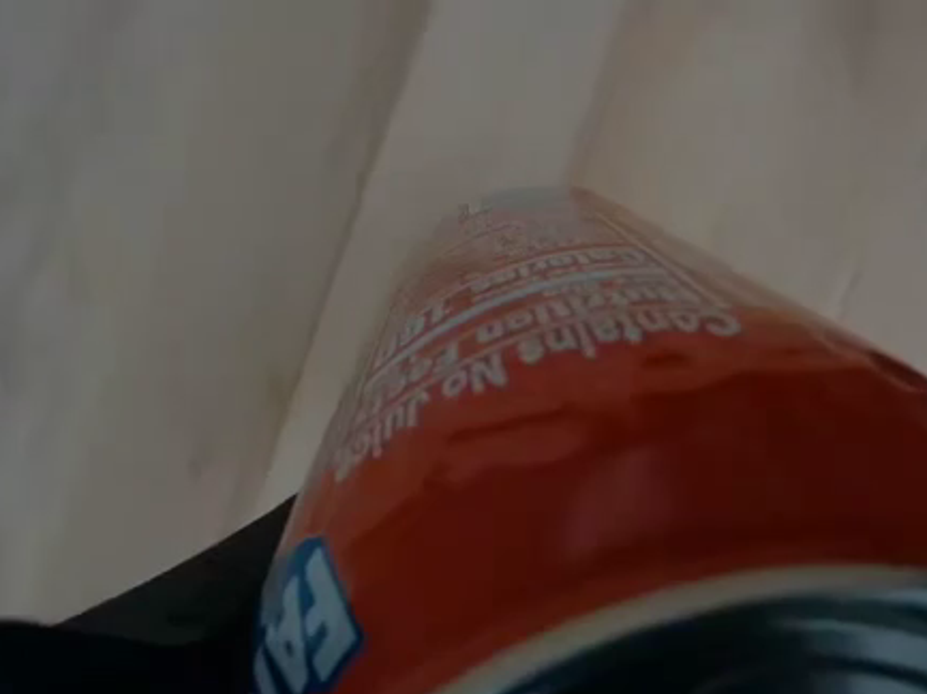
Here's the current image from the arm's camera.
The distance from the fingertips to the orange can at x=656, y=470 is 2.5 in.
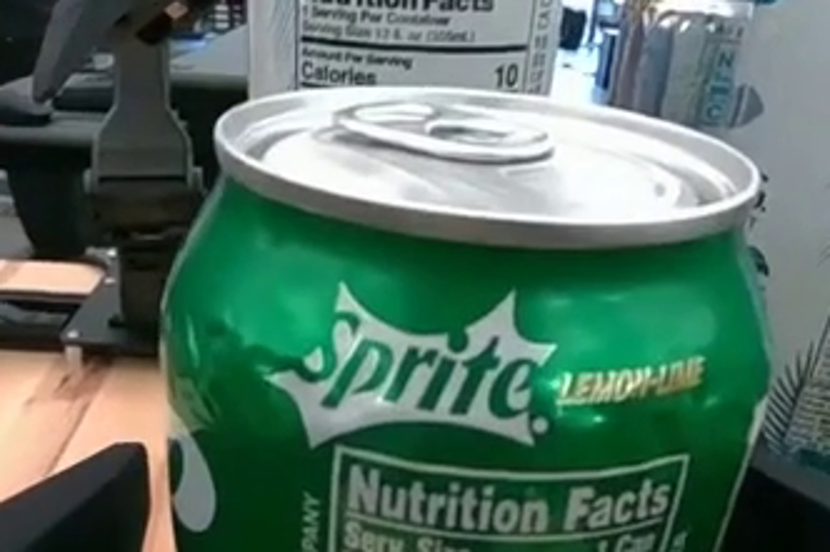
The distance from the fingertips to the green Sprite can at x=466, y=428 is 1.7 in.
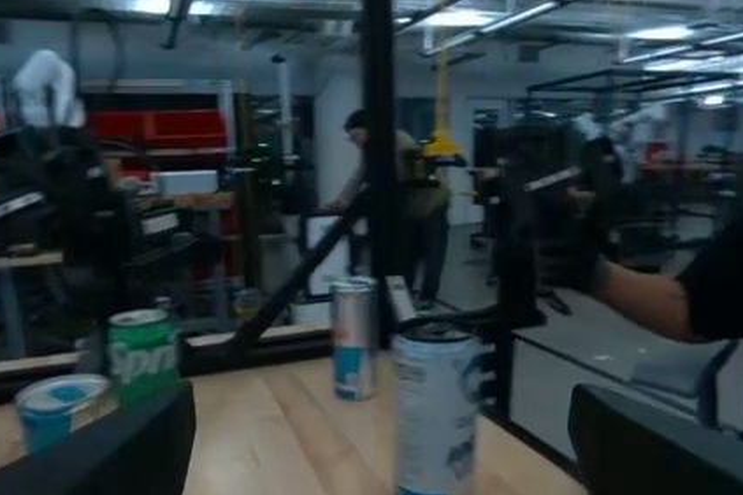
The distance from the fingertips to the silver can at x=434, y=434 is 10.6 in.
